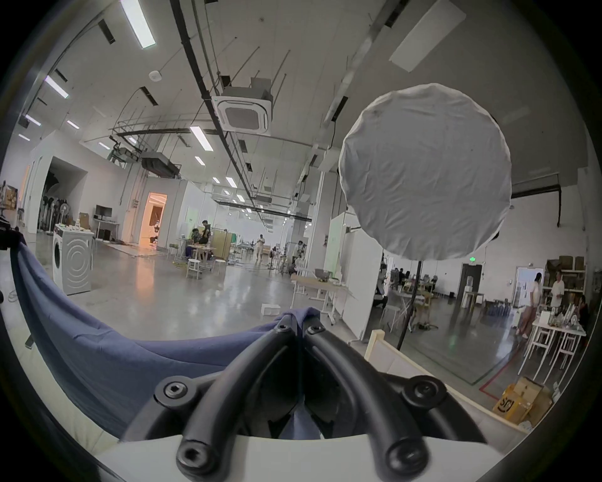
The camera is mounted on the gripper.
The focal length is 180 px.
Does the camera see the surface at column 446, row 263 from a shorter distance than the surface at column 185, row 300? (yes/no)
No

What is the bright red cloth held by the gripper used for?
The cloth is blue, not red; its use isn't clear.

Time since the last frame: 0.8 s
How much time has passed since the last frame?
0.8 s have passed since the last frame.

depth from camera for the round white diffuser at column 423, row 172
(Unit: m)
0.58

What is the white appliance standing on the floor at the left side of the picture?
A washing machine

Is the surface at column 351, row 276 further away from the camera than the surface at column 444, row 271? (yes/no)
No

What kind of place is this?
A large indoor workspace

